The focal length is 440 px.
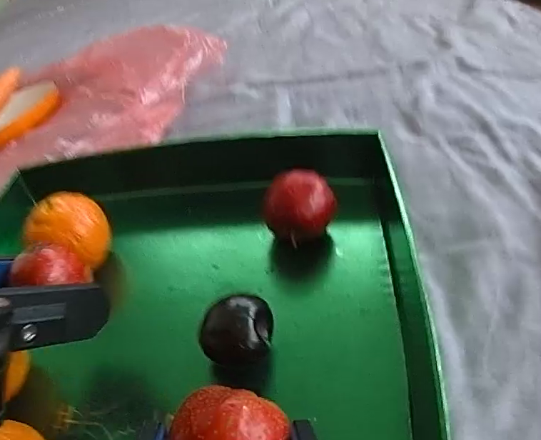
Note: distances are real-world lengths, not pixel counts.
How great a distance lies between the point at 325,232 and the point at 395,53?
275mm

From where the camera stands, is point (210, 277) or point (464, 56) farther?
point (464, 56)

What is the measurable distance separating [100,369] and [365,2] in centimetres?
63.2

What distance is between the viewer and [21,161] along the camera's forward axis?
0.32 m

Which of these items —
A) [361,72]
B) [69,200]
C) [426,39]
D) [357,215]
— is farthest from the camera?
[426,39]

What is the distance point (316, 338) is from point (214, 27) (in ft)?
1.65

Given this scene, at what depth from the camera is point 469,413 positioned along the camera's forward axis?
134mm

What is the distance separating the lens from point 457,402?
5.47 inches

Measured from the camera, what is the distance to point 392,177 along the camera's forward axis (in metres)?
0.19

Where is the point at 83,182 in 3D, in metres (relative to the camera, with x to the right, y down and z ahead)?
(-0.112, -0.027, 0.253)

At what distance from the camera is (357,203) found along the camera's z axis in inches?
8.99

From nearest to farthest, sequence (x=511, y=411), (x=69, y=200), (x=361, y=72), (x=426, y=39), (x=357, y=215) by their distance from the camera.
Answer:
(x=511, y=411) → (x=69, y=200) → (x=357, y=215) → (x=361, y=72) → (x=426, y=39)

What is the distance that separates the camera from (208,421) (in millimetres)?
95

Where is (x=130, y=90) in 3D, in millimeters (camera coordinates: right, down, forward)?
(-119, -119, 367)

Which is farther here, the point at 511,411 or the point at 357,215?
the point at 357,215

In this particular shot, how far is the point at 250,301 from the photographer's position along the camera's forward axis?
0.16 meters

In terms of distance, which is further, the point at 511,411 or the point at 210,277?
the point at 210,277

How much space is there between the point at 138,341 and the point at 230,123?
0.608 feet

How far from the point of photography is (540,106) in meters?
0.30

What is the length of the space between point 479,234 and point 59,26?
2.993 ft

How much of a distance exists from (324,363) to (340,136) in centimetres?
12.2

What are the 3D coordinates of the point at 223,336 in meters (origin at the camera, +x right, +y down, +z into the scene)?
(-0.017, 0.040, 0.150)

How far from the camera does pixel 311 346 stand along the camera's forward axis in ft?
0.54
